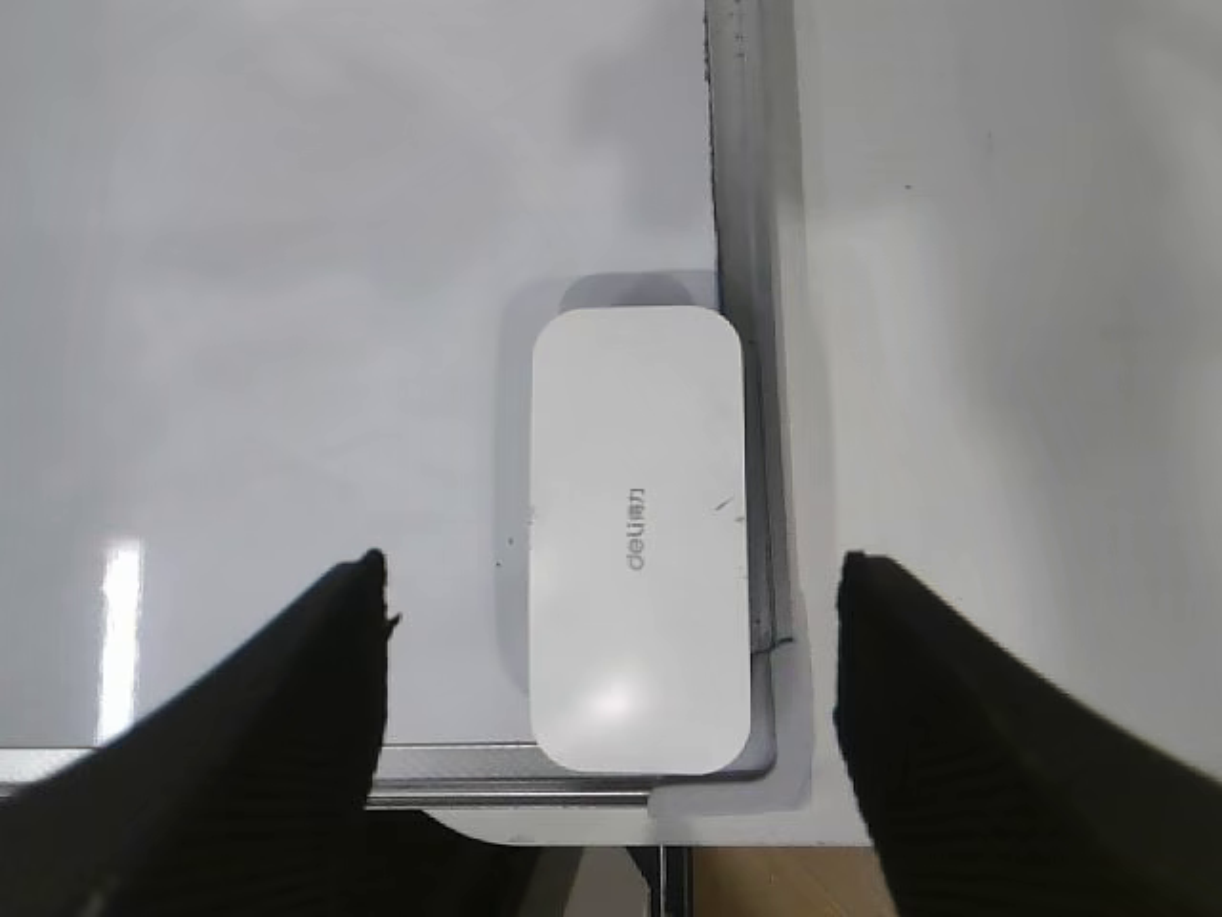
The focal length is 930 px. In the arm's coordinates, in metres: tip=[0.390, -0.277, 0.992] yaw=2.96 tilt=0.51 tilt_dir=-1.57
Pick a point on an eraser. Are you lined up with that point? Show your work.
Eraser: at (634, 541)
Going straight down, the gripper lands at: (648, 549)
Error right in the picture: about -0.003 m
Error up in the picture: about 0.002 m
Picture right, in the arm's axes = (cos(yaw), sin(yaw)) = (cos(2.96), sin(2.96)) = (-0.984, 0.181)
Picture up, in the arm's axes = (-sin(yaw), cos(yaw)) = (-0.181, -0.984)
Move = error right * picture right + error up * picture up = -0.003 * (-0.984, 0.181) + 0.002 * (-0.181, -0.984) = (0.003, -0.003) m
Goal = tip + move = (0.390, -0.277) + (0.003, -0.003) = (0.393, -0.280) m
Length of the move = sqrt(0.003^2 + (-0.003)^2) = 0.004 m
Lined up (within 0.02 m)? 0.004 < 0.02, so yes
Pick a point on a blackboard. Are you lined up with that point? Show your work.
Blackboard: at (640, 421)
Going straight down, the gripper lands at: (648, 549)
Error right in the picture: about -0.003 m
Error up in the picture: about 0.036 m
Picture right, in the arm's axes = (cos(yaw), sin(yaw)) = (cos(2.96), sin(2.96)) = (-0.984, 0.181)
Picture up, in the arm's axes = (-sin(yaw), cos(yaw)) = (-0.181, -0.984)
Move = error right * picture right + error up * picture up = -0.003 * (-0.984, 0.181) + 0.036 * (-0.181, -0.984) = (-0.004, -0.036) m
Goal = tip + move = (0.390, -0.277) + (-0.004, -0.036) = (0.386, -0.313) m
Length of the move = sqrt((-0.004)^2 + (-0.036)^2) = 0.036 m
Lined up (within 0.02 m)? 0.036 >= 0.02, so no
